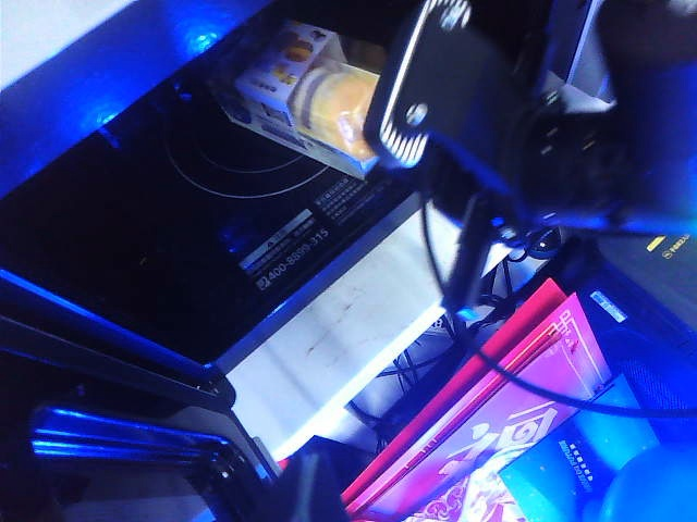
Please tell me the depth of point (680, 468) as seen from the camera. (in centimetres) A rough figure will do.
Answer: Estimated at 61 centimetres.
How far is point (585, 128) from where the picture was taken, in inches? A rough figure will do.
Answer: I'd say 9 inches.
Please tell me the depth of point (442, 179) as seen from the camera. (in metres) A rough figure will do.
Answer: I'd say 0.26 metres.
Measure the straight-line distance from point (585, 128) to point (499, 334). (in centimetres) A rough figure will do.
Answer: About 37 centimetres, straight-line.
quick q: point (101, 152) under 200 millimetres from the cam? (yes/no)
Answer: no
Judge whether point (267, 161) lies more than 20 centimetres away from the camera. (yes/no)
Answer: yes
